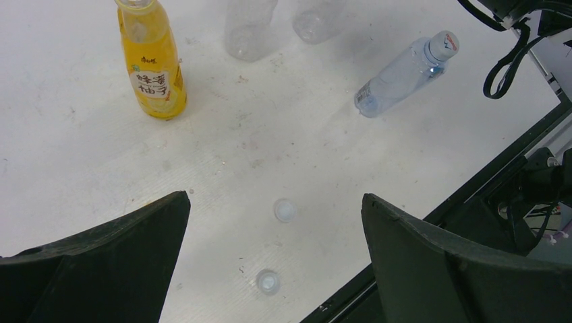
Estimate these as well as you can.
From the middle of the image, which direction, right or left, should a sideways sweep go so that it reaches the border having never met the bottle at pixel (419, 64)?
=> Left
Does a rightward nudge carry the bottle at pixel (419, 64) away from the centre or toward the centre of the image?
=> Away from the centre
